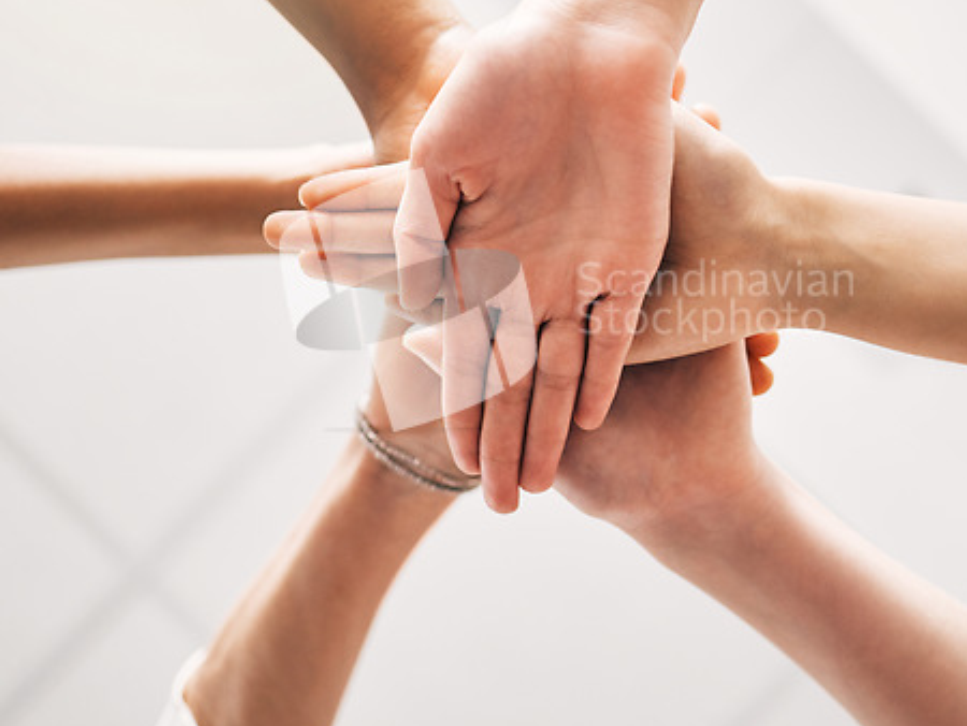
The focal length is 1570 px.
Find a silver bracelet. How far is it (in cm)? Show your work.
Position in the image: (413, 465)
Opposite edges: (359, 434), (467, 490)
Size in pixels = √((467 - 359)² + (490 - 434)²) = 122 px
True size ≈ 5.2 cm
Depth = focal length × true size / size in pixels = 1570 × 5.2 / 122 = 66.9 cm
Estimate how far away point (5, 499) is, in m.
0.90
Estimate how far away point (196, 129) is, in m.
0.85
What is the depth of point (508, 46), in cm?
53.9
